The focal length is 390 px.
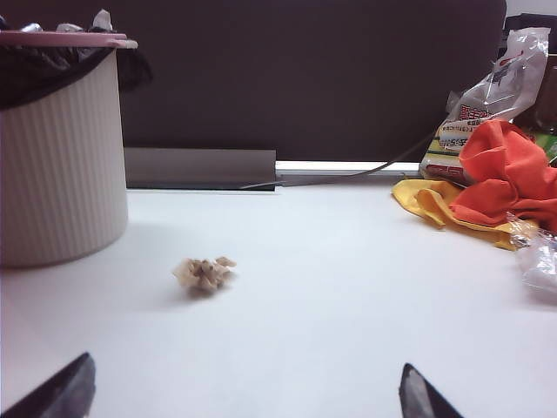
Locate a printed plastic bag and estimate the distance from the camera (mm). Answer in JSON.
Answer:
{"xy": [484, 104], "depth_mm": 681}

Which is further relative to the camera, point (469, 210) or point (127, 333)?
point (469, 210)

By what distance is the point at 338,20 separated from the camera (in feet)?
2.382

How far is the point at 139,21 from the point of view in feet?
2.377

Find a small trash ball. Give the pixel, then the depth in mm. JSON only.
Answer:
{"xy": [203, 273], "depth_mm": 424}

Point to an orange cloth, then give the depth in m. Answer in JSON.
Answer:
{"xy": [509, 179], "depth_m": 0.584}

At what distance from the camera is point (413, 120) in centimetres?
79.8

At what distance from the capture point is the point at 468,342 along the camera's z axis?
36.1cm

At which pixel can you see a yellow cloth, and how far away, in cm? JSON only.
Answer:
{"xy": [435, 205], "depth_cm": 60.4}

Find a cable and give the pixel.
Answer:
(378,168)

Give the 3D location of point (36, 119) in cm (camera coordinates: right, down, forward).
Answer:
(-25.0, -8.9, 40.4)

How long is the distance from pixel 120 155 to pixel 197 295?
22.5 cm

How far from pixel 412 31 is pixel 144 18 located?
0.491 m

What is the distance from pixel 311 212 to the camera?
2.076 feet

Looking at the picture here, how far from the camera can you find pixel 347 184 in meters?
0.761

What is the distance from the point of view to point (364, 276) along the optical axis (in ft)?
1.510

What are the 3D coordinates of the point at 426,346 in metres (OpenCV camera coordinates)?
(0.129, 0.124, 0.357)

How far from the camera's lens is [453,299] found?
0.423m

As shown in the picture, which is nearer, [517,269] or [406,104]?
[517,269]

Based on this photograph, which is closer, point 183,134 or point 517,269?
point 517,269

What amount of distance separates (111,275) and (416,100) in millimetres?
634

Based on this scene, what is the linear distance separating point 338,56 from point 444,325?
0.544m

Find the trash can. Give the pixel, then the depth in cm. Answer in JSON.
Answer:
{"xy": [57, 147], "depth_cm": 42.7}
